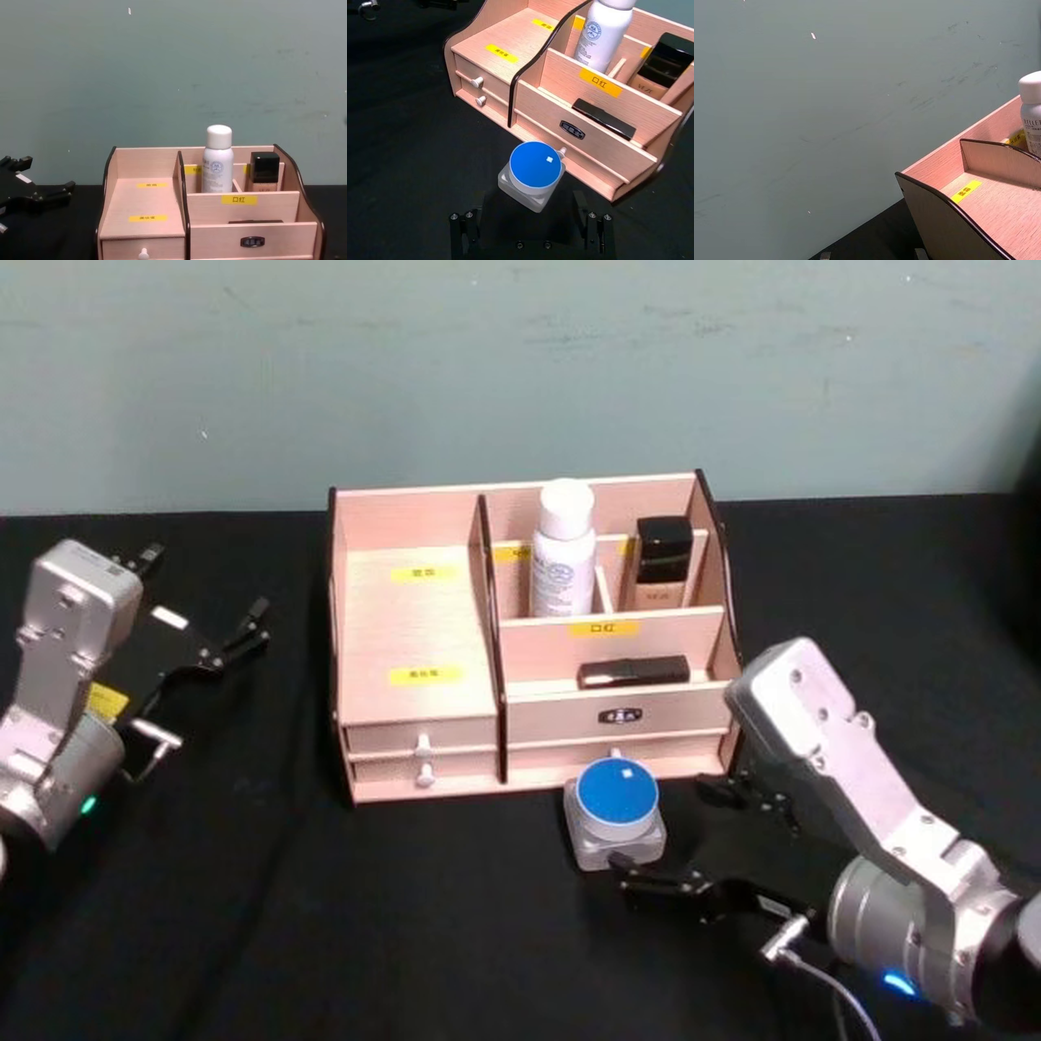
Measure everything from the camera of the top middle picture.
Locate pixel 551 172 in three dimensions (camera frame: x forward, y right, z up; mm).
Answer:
(212, 32, -43)

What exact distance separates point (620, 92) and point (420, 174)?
24.9 cm

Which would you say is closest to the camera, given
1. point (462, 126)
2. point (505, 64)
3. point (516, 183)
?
point (516, 183)

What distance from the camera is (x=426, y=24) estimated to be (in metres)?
0.456

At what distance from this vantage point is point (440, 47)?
411 millimetres

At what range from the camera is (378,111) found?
0.306 m

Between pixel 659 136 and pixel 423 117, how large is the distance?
0.991 ft

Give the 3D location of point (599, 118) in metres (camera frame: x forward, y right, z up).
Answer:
(0.249, 0.094, 0.013)

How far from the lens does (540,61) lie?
257 mm

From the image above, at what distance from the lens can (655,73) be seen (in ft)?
0.740

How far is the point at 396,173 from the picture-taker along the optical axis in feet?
0.837

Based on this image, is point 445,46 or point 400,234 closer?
point 400,234

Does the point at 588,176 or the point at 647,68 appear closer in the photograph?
the point at 647,68

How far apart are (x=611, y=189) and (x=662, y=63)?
0.151m

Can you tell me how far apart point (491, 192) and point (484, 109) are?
12.7 centimetres

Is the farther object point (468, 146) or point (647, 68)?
point (468, 146)

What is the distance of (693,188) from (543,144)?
213 millimetres

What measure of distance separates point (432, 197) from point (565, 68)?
0.713 ft

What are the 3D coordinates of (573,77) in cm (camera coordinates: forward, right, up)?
(25.7, 6.5, 6.3)

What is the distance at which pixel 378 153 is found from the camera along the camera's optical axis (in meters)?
0.268

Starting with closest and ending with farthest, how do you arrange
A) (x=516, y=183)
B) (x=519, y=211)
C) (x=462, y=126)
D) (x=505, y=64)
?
(x=516, y=183) < (x=519, y=211) < (x=505, y=64) < (x=462, y=126)

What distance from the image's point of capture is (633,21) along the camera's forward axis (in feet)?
0.920

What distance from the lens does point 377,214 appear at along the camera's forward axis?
227 mm
